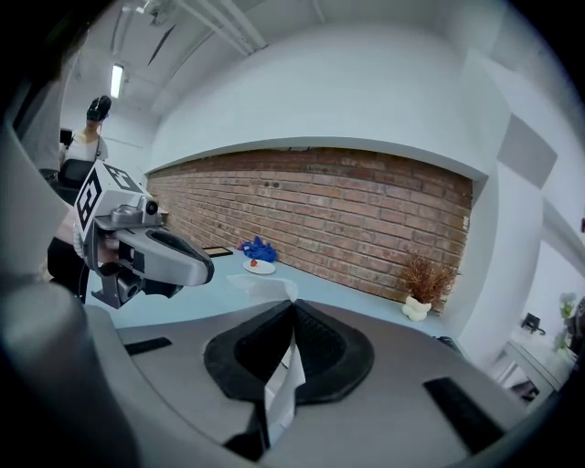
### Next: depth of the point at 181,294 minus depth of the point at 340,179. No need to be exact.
-13 in

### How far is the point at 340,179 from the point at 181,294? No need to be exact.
32 in

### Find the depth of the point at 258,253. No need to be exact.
29 in

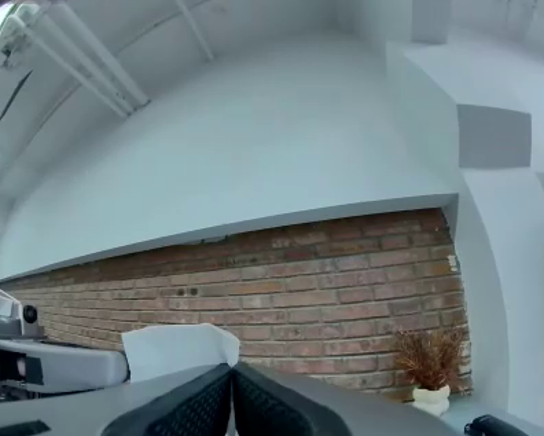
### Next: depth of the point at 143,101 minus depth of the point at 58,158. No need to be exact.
-16 in

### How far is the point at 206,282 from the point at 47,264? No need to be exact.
57 in

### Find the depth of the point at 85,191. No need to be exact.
48 in

